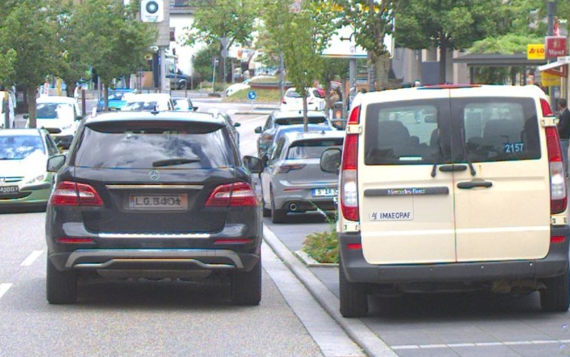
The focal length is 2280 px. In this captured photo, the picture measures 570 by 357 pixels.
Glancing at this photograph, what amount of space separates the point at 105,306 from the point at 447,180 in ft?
12.0

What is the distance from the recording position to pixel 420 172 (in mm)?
17950

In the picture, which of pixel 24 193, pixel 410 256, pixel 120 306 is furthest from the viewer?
pixel 24 193

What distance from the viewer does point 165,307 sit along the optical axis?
787 inches

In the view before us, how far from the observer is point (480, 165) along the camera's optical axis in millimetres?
17863

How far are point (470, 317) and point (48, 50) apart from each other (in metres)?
52.5

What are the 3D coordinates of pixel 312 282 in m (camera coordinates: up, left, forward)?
(-1.05, -0.28, 23.29)

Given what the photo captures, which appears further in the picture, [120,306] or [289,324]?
[120,306]

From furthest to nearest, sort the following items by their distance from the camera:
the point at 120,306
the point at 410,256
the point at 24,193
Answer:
the point at 24,193 → the point at 120,306 → the point at 410,256

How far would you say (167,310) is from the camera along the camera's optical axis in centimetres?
1957

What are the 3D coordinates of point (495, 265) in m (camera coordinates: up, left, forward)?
(-0.68, -1.65, 17.92)

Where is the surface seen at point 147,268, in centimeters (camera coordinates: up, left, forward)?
(-76, 116, 1919)

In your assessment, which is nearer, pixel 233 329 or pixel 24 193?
pixel 233 329

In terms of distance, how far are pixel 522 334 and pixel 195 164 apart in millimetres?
3586

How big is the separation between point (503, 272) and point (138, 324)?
293 cm

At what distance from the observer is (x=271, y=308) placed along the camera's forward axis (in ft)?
65.7

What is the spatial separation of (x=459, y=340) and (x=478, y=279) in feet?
3.84

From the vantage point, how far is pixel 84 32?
72.8 meters

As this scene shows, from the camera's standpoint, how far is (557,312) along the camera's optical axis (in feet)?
61.9

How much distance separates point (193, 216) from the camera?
756 inches

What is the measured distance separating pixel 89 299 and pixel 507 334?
435 centimetres

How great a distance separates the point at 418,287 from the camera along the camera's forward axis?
719 inches
